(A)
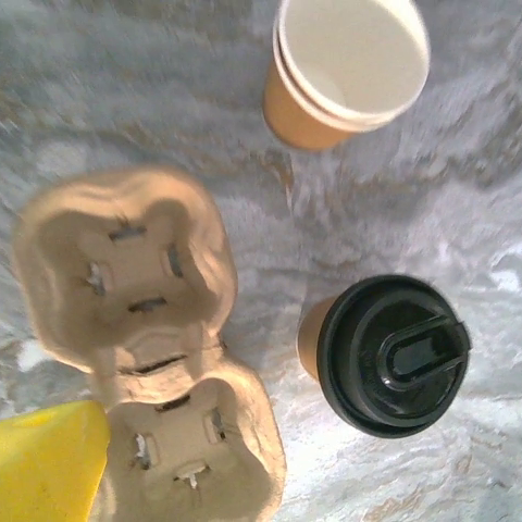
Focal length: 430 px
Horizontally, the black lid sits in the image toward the right.
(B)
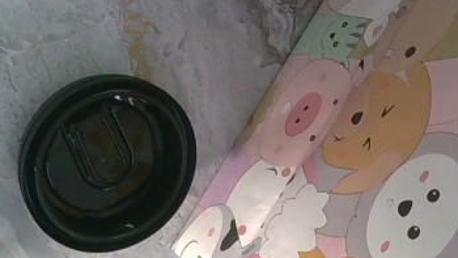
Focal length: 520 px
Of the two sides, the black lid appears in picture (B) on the left.
